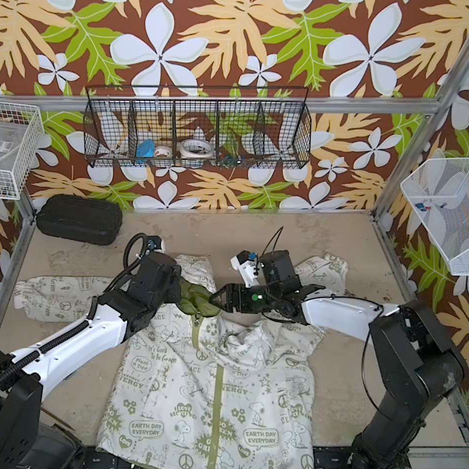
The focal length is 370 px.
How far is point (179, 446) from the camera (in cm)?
78.4
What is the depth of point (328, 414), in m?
0.835
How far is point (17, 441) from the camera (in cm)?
43.7
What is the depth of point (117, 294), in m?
0.641
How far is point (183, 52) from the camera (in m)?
0.863
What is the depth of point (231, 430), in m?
0.804
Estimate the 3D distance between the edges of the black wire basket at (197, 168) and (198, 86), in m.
0.214
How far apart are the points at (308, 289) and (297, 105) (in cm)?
49.8
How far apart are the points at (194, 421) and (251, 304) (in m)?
0.290
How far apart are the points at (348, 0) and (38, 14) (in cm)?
67.1
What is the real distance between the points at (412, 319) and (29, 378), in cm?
53.8
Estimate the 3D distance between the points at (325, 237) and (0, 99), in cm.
101.3
